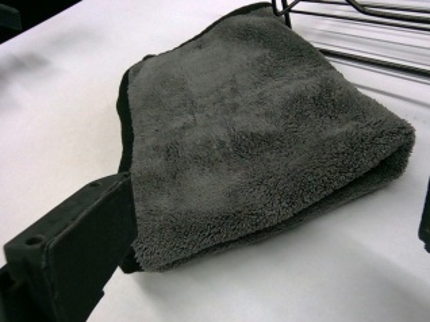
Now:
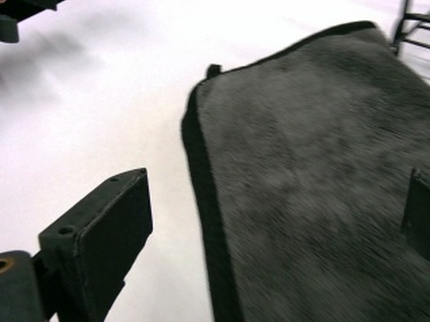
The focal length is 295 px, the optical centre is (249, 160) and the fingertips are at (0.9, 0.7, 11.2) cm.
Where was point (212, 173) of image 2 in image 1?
[132, 126]
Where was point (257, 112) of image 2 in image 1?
[172, 79]
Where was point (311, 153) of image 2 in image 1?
[209, 101]
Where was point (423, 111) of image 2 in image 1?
[298, 59]
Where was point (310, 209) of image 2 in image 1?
[199, 136]
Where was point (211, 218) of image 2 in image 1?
[126, 156]
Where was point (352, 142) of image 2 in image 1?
[241, 89]
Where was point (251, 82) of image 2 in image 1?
[172, 59]
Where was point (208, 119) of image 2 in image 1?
[134, 89]
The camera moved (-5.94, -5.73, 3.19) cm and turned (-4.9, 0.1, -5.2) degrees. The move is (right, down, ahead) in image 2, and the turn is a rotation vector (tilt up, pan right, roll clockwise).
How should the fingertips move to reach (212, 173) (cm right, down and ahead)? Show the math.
In image 1: (132, 126)
Lens distortion: small
With the camera's turn undone = (132, 126) rotated by (4.9, -0.1, 5.2) degrees = (134, 89)
Shift in y = 89 - 173 = -84 px
Pixels from centre = 89 - 160 = -71 px
Depth = (focal length × move down - pixels from centre × move ahead) / shift = (295 × (-5.73) - (-71) × 3.19) / (-84) = (-1690.35 - (-226.49)) / (-84) = -1463.86 / (-84) = 17.4 cm
Right of the camera = (x - centre x) × depth / focal length = (212 - 249) × 17.4 / 295 = -2.2 cm
Down from the camera = (y - centre y) × depth / focal length = (173 - 160) × 17.4 / 295 = 0.8 cm
From the fingertips = (right, down, depth) - fingertips = (-2.2, 0.8, 17.4) - (0.9, 0.7, 11.2) = (-3.1, 0.1, 6.2) cm
Is that point where the fingertips would close? no
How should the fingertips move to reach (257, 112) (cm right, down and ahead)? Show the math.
In image 1: (172, 79)
Lens distortion: small
With the camera's turn undone = (172, 79) rotated by (4.9, -0.1, 5.2) degrees = (178, 44)
Shift in x = 178 - 257 = -79 px
Pixels from centre = 178 - 249 = -71 px
Depth = (focal length × move right - pixels from centre × move ahead) / shift = (295 × (-5.94) - (-71) × 3.19) / (-79) = (-1752.3 - (-226.49)) / (-79) = -1525.81 / (-79) = 19.3 cm
Right of the camera = (x - centre x) × depth / focal length = (257 - 249) × 19.3 / 295 = 0.5 cm
Down from the camera = (y - centre y) × depth / focal length = (112 - 160) × 19.3 / 295 = -3.1 cm
From the fingertips = (right, down, depth) - fingertips = (0.5, -3.1, 19.3) - (0.9, 0.7, 11.2) = (-0.4, -3.8, 8.1) cm
Is that point where the fingertips would close? no
